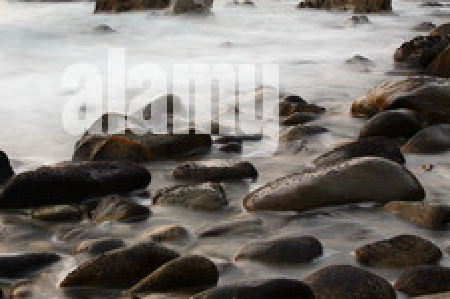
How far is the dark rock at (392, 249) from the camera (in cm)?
301.2
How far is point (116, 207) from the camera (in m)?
3.725
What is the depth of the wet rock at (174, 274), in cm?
280.1
